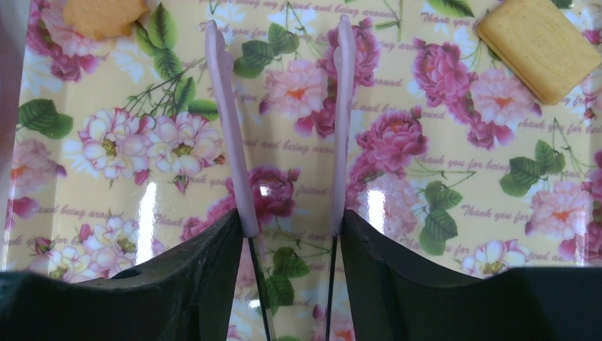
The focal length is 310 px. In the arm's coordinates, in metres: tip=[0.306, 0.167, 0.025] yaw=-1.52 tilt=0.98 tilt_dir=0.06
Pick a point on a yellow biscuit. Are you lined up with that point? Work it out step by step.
Yellow biscuit: at (527, 32)
Spot straight below the gripper: (293, 214)
Offset right in the picture: about 0.117 m
Offset up in the picture: about 0.091 m
Picture right, in the arm's axes = (cos(yaw), sin(yaw)) = (cos(-1.52), sin(-1.52)) = (0.051, -0.999)
Picture up, in the arm's axes = (-sin(yaw), cos(yaw)) = (0.999, 0.051)
Move = offset right * picture right + offset up * picture up = 0.117 * (0.051, -0.999) + 0.091 * (0.999, 0.051) = (0.097, -0.112) m
Goal = tip + move = (0.306, 0.167) + (0.097, -0.112) = (0.403, 0.055) m
Length of the move = sqrt(0.097^2 + (-0.112)^2) = 0.148 m
Lined up (within 0.02 m)? 0.148 >= 0.02, so no
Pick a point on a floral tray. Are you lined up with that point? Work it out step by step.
Floral tray: at (475, 186)
Spot straight below the gripper: (293, 214)
Offset right in the picture: about 0.092 m
Offset up in the picture: about 0.014 m
Picture right, in the arm's axes = (cos(yaw), sin(yaw)) = (cos(-1.52), sin(-1.52)) = (0.051, -0.999)
Picture up, in the arm's axes = (-sin(yaw), cos(yaw)) = (0.999, 0.051)
Move = offset right * picture right + offset up * picture up = 0.092 * (0.051, -0.999) + 0.014 * (0.999, 0.051) = (0.019, -0.091) m
Goal = tip + move = (0.306, 0.167) + (0.019, -0.091) = (0.325, 0.076) m
Length of the move = sqrt(0.019^2 + (-0.091)^2) = 0.093 m
Lined up (within 0.02 m)? 0.093 >= 0.02, so no
